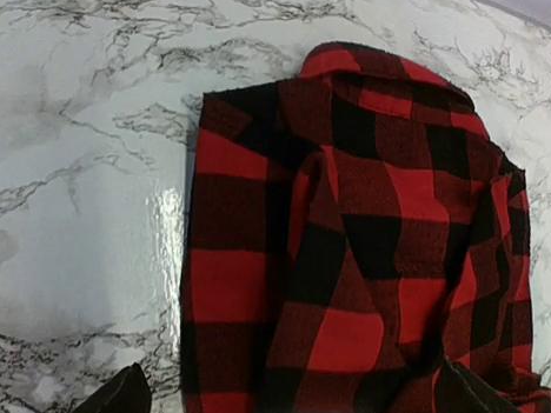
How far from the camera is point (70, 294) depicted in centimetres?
17.8

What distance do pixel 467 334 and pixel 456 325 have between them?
2.0 cm

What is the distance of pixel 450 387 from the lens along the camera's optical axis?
8.5 cm

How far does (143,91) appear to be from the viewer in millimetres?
214

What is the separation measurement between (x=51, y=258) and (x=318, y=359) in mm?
143

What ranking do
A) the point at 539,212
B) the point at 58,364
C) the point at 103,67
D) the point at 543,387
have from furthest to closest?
1. the point at 539,212
2. the point at 543,387
3. the point at 103,67
4. the point at 58,364

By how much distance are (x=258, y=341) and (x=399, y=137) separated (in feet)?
0.509

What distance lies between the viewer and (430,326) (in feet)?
0.758

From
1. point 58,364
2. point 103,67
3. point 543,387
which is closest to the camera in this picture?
point 58,364

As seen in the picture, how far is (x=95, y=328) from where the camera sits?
17.9cm

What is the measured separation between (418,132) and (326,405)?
18.3cm

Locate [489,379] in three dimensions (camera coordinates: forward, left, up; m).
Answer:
(0.243, -0.154, -0.129)

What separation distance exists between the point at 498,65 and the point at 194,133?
32.1 centimetres

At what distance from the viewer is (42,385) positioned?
16.2 centimetres

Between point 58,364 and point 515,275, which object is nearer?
point 58,364

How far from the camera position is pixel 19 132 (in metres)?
0.183

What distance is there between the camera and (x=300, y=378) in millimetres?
188

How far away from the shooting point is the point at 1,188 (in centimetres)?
17.5

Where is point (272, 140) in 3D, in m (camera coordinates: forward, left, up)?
(0.204, 0.002, 0.034)

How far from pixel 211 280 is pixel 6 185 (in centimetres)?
12.0

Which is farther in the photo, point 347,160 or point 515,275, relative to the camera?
point 515,275

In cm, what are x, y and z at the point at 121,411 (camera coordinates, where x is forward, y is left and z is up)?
(8.0, 3.6, -4.8)

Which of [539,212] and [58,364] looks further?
[539,212]
